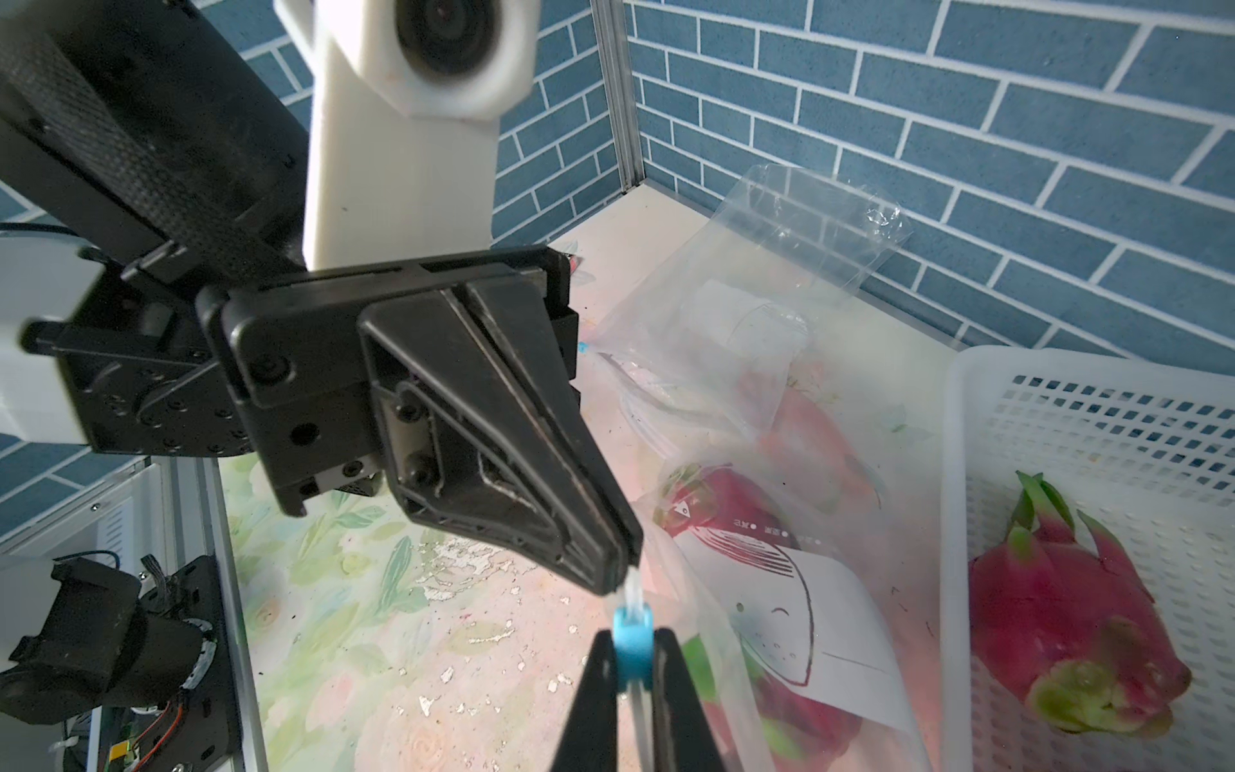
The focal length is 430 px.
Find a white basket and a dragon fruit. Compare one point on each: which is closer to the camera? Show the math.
White basket: pixel (1125, 430), depth: about 32.3 cm
Dragon fruit: pixel (1070, 639), depth: about 23.5 cm
Compare the depths: 23.5 < 32.3
Closer to the camera: dragon fruit
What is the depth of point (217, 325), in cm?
9.4
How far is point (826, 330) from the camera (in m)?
0.502
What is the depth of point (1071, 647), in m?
0.232
